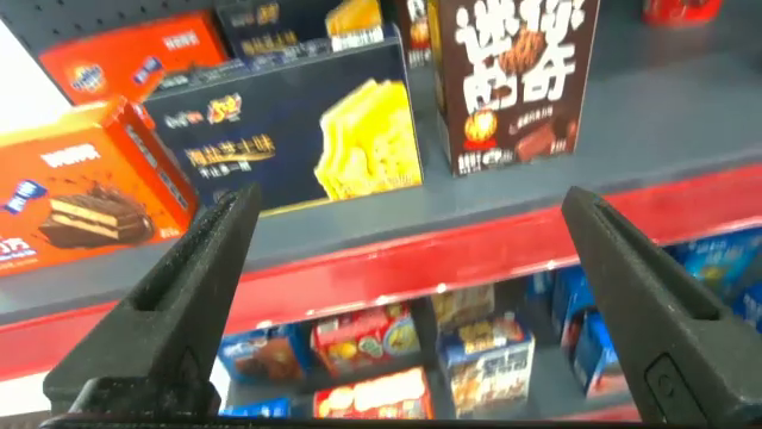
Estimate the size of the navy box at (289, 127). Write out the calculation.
Physical size ~ 16.1 cm
Edges: (170, 151), (408, 104)
Size in the image = sqrt((408 - 170)**2 + (151 - 104)**2) = 243 px
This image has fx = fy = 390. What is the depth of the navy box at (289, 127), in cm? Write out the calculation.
Distance from the camera = focal length * physical size / size in the image = 390 * 16.1 / 243 = 25.8 cm
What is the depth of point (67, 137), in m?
0.239
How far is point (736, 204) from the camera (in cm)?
25.8
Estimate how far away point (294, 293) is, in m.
0.273
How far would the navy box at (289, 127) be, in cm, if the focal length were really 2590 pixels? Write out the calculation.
Distance from the camera = focal length * physical size / size in the image = 2590 * 16.1 / 243 = 171.6 cm
